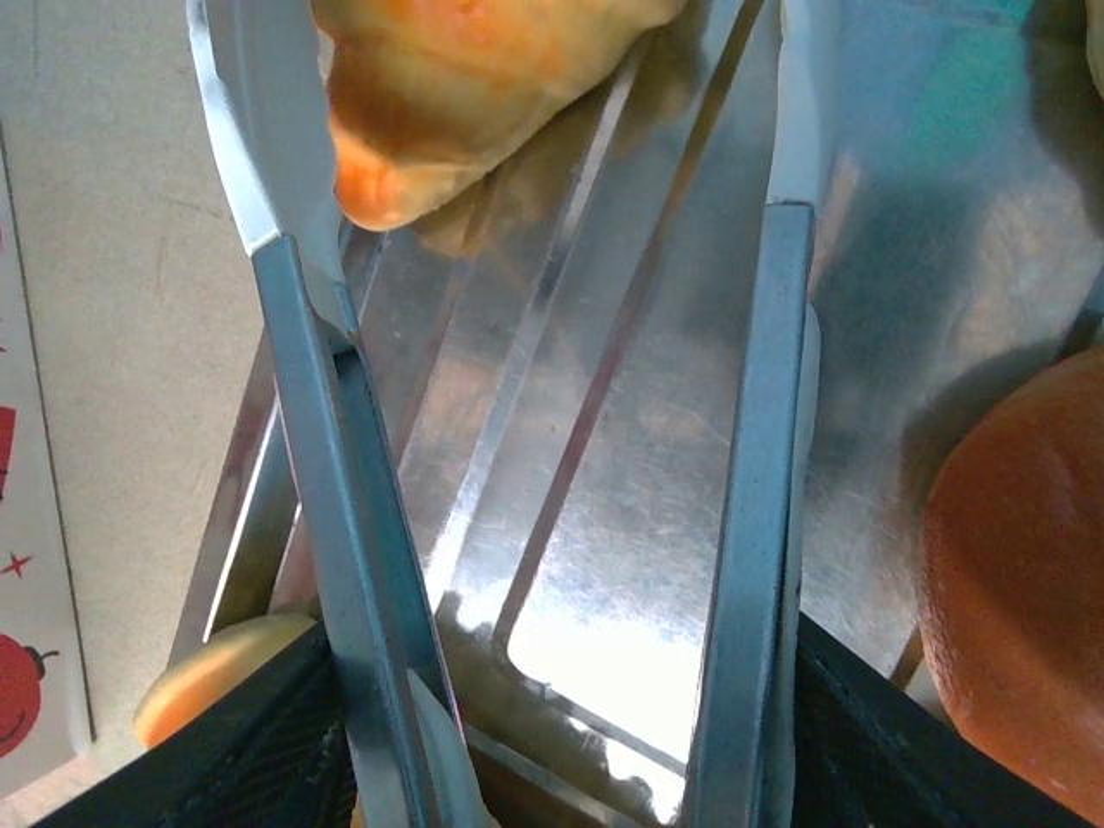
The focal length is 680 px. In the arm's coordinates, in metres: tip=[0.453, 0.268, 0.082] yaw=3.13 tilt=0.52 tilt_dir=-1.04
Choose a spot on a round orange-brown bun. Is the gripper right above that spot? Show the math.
Round orange-brown bun: pixel (1013, 516)
Going straight down, the gripper lands at: (646, 534)
Offset right in the picture ≈ 0.065 m
Offset up in the picture ≈ 0.015 m
Picture right, in the arm's axes = (cos(yaw), sin(yaw)) = (cos(3.13), sin(3.13)) = (-1.000, 0.012)
Picture up, in the arm's axes = (-sin(yaw), cos(yaw)) = (-0.012, -1.000)
Move = offset right × picture right + offset up × picture up = 0.065 × (-1.000, 0.012) + 0.015 × (-0.012, -1.000) = (-0.065, -0.014) m
Goal = tip + move = (0.453, 0.268) + (-0.065, -0.014) = (0.388, 0.254) m
Distance to move = √((-0.065)² + (-0.014)²) = 0.066 m
Lined up (within 0.02 m)? 0.066 ≥ 0.02, so no
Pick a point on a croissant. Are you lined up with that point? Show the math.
Croissant: pixel (442, 85)
Going straight down, the gripper lands at: (646, 534)
Offset right in the picture ≈ -0.032 m
Offset up in the picture ≈ 0.093 m
Picture right, in the arm's axes = (cos(yaw), sin(yaw)) = (cos(3.13), sin(3.13)) = (-1.000, 0.012)
Picture up, in the arm's axes = (-sin(yaw), cos(yaw)) = (-0.012, -1.000)
Move = offset right × picture right + offset up × picture up = -0.032 × (-1.000, 0.012) + 0.093 × (-0.012, -1.000) = (0.031, -0.093) m
Goal = tip + move = (0.453, 0.268) + (0.031, -0.093) = (0.484, 0.175) m
Distance to move = √(0.031² + (-0.093)²) = 0.098 m
Lined up (within 0.02 m)? 0.098 ≥ 0.02, so no
